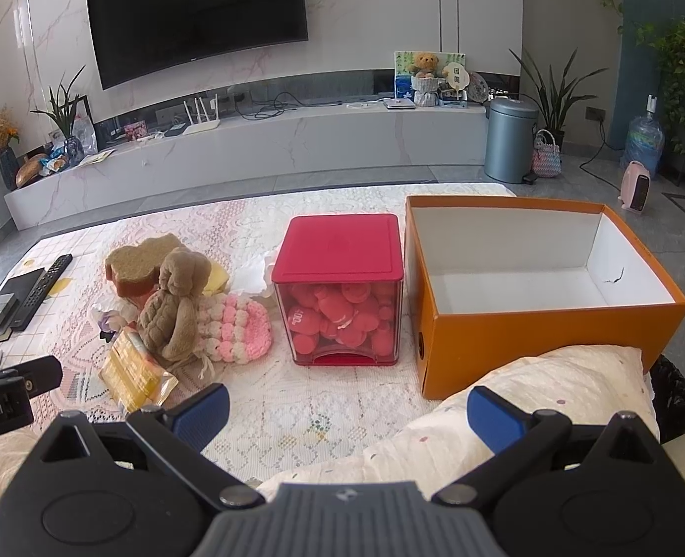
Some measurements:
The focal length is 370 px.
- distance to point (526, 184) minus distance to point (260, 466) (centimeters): 137
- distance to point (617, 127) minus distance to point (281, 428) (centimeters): 153
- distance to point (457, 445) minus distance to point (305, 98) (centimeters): -171
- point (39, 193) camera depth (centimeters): 181
